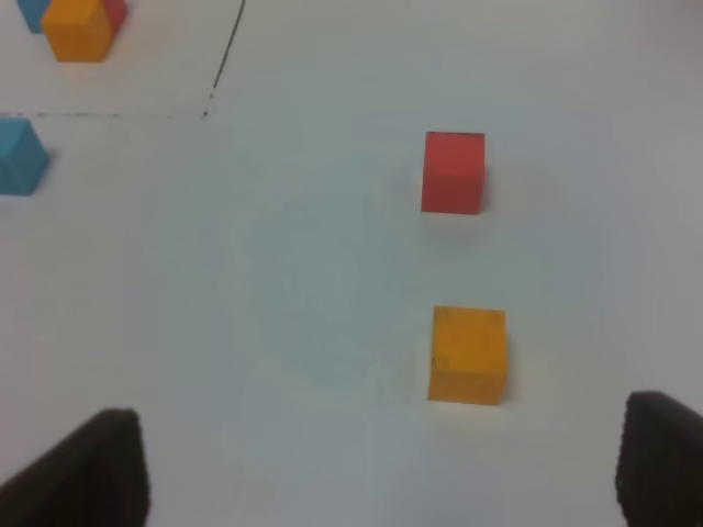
[request] Find the distance between the blue block at (23, 154) and the camera.
a: 76 centimetres b: 30 centimetres c: 48 centimetres d: 19 centimetres
[reply] c
[request] Operator question: is the blue block at (23, 154) on the right of the gripper?
a: No b: Yes
[reply] a
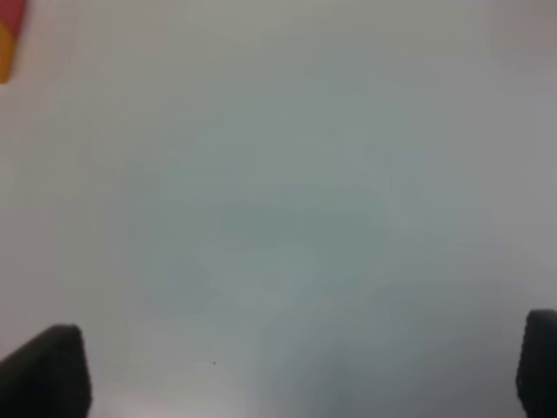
[request] Find the distance between the orange cube at (9, 32) and the camera.
a: 19 centimetres b: 39 centimetres c: 78 centimetres d: 10 centimetres
[reply] b
[request] Operator question: is the orange cube at (9, 32) on the right of the gripper?
a: Yes b: No
[reply] b
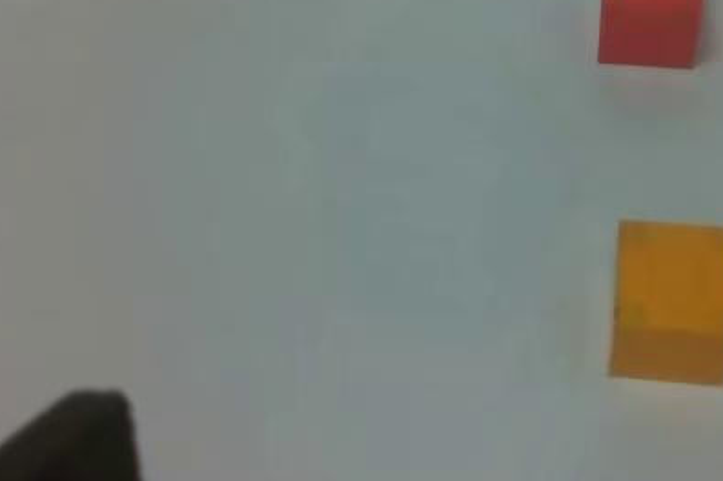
[request] Find the distance between the orange block at (678, 305) and the camera.
a: 36 centimetres b: 54 centimetres
[reply] a
[request] Operator question: is the orange block at (678, 305) on the right of the gripper?
a: Yes b: No
[reply] a
